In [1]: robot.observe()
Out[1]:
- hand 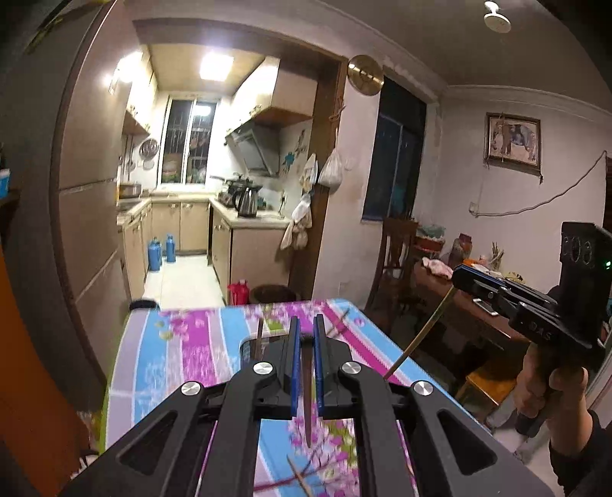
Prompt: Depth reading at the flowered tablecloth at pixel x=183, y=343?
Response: approx. 0.53 m

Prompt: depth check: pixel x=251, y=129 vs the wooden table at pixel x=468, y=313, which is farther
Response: pixel x=251, y=129

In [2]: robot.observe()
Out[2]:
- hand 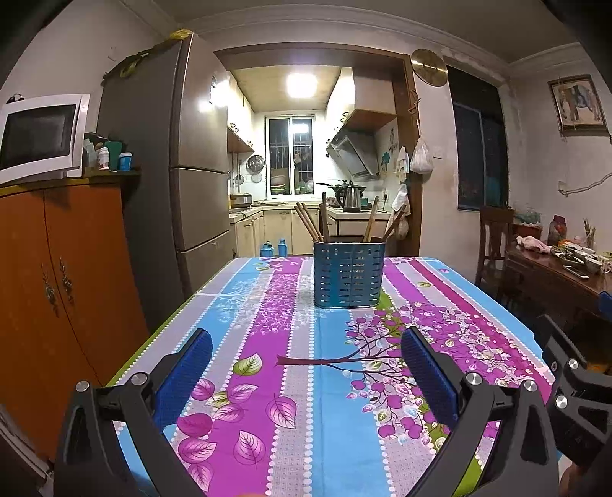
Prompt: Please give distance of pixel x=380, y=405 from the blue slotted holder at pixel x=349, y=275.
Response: approx. 0.28 m

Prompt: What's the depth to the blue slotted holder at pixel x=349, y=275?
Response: approx. 0.48 m

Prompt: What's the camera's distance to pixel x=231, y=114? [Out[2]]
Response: approx. 2.02 m

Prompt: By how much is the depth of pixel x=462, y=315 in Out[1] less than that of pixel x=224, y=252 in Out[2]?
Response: 0.37 m

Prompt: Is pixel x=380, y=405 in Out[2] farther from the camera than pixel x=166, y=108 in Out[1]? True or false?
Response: false

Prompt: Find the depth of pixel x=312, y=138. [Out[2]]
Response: approx. 3.49 m

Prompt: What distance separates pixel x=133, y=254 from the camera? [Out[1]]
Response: approx. 1.55 m

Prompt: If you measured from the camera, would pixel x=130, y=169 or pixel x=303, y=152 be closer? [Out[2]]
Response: pixel x=130, y=169

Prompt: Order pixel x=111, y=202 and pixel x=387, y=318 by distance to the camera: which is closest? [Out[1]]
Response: pixel x=111, y=202

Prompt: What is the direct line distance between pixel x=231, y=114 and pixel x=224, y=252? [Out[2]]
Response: approx. 1.64 m

